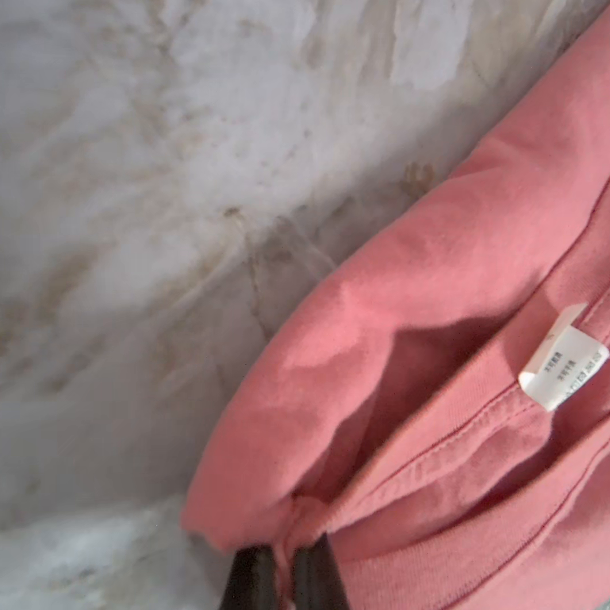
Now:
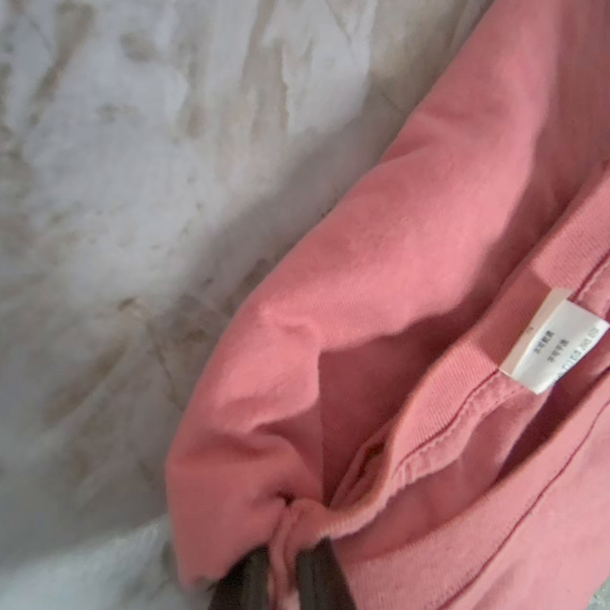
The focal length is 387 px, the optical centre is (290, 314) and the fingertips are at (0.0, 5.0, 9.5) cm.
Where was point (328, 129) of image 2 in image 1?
[424, 86]
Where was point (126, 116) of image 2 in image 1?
[260, 34]
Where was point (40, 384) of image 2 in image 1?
[149, 271]
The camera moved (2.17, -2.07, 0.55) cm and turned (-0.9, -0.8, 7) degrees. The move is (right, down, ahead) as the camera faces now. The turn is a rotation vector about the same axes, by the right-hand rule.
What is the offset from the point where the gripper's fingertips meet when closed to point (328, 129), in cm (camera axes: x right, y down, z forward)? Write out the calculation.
Same point in image 1: (424, 86)
Lens distortion: small
With the camera's turn undone = (424, 86) rotated by (0.9, 0.8, -7) degrees = (402, 61)
Shift in x = 402 - 328 = 74 px
Pixels from centre = 402 - 290 = 112 px
Depth = (focal length * move right - pixels from centre * move ahead) / shift = (387 * 2.17 - 112 * 0.55) / 74 = (839.79 - 61.6) / 74 = 778.19 / 74 = 10.5 cm
Right of the camera ≈ 1.0 cm
Down from the camera ≈ -4.7 cm
Offset = (right, down, depth) - fingertips = (1.0, -4.7, 10.5) - (0.0, 5.0, 9.5) = (1.0, -9.7, 1.0) cm
Is that point where the fingertips would close? no
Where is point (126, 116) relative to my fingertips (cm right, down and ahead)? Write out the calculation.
Same point in image 1: (260, 34)
Lens distortion: small
With the camera's turn undone = (260, 34) rotated by (0.9, 0.8, -7) degrees = (231, 31)
Shift in x = 231 - 126 = 105 px
Pixels from centre = 231 - 290 = -59 px
Depth = (focal length * move right - pixels from centre * move ahead) / shift = (387 * 2.17 - (-59) * 0.55) / 105 = (839.79 - (-32.45)) / 105 = 872.24 / 105 = 8.3 cm
Right of the camera ≈ -3.5 cm
Down from the camera ≈ -4.0 cm
Offset = (right, down, depth) - fingertips = (-3.5, -4.0, 8.3) - (0.0, 5.0, 9.5) = (-3.5, -9.0, -1.2) cm
Is that point where the fingertips would close? no
